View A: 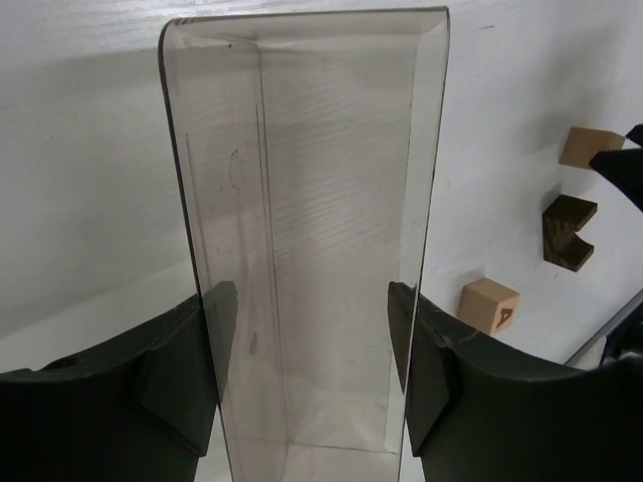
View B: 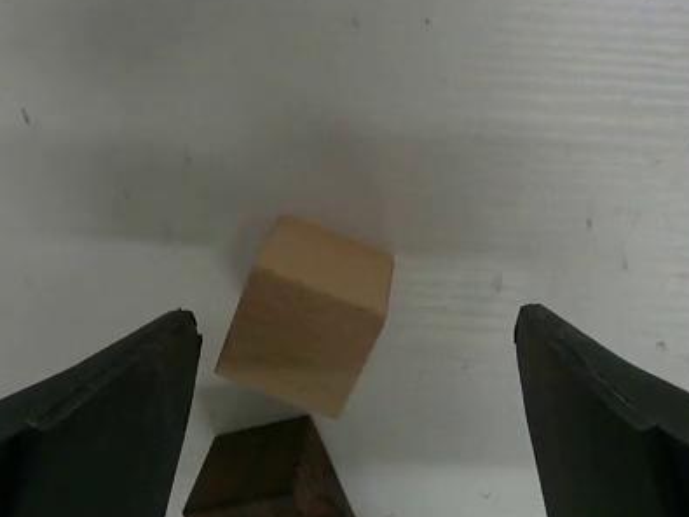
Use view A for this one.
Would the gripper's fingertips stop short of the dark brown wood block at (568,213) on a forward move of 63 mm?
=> yep
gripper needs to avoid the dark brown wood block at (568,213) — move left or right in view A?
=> left
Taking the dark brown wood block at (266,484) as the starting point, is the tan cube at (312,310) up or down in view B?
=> up
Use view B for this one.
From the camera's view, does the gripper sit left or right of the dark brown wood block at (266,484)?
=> right
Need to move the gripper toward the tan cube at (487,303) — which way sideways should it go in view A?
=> right
